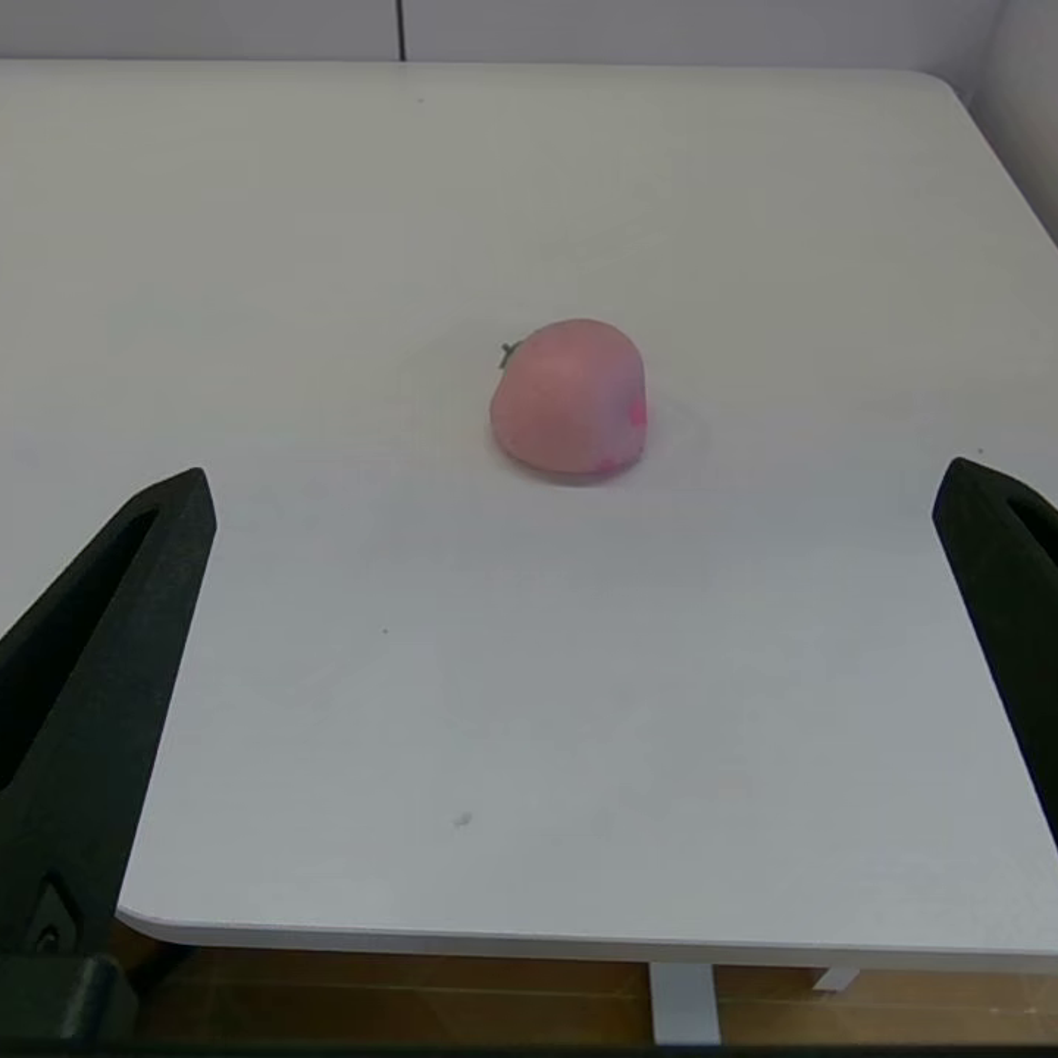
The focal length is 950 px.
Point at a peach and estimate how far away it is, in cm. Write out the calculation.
Location: (570, 397)
Opposite edges: (568, 319), (568, 481)
Size in the image = 481 - 319 = 162 px
True size ≈ 6.0 cm
Distance from the camera = focal length * true size / size in the image = 950 * 6.0 / 162 = 35.2 cm
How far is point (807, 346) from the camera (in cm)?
41.2
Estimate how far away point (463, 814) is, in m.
0.273
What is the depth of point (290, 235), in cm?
48.9
